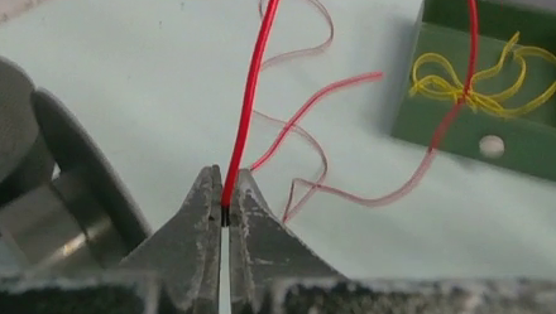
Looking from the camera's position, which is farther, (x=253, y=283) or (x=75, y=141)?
(x=75, y=141)

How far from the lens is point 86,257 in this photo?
13.58 inches

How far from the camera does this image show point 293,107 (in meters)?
0.59

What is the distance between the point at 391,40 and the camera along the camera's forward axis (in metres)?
0.67

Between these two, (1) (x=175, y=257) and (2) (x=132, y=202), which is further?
(2) (x=132, y=202)

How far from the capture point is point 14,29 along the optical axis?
0.63 m

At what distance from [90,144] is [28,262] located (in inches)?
3.48

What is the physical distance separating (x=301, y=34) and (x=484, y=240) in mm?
311

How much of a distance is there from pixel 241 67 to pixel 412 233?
0.856ft

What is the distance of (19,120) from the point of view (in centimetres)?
46.9

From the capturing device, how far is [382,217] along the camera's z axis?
0.52 metres

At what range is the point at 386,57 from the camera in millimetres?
648

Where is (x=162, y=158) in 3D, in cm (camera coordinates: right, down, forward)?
(-11.6, 0.1, 53.8)

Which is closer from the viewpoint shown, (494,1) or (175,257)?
(175,257)

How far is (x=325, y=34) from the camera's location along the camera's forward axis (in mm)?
664

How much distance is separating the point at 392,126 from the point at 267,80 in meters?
0.15

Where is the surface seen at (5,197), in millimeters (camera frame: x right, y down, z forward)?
(-248, 37, 479)

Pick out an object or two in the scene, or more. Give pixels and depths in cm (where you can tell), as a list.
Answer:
- green tray (503, 138): 53.1 cm
- yellow cable (484, 81)
